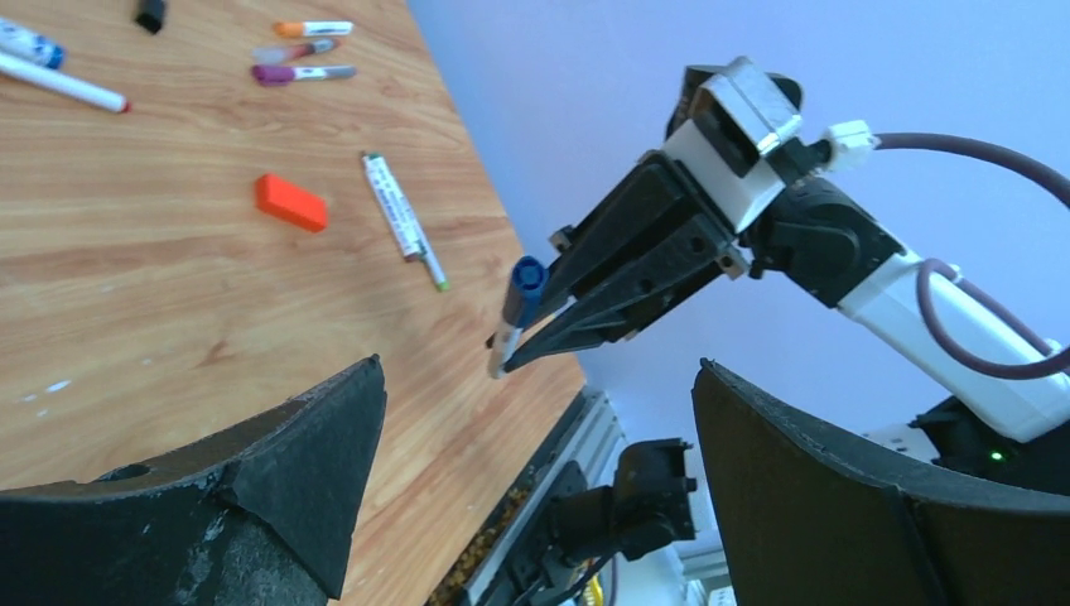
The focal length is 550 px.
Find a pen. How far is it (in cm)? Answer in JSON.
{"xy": [529, 277], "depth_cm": 26.1}
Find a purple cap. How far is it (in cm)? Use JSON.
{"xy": [273, 75], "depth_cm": 42.8}
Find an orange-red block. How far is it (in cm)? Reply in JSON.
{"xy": [288, 202], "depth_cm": 38.3}
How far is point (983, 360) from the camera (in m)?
0.358
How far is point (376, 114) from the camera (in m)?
0.563
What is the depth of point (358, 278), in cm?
43.7
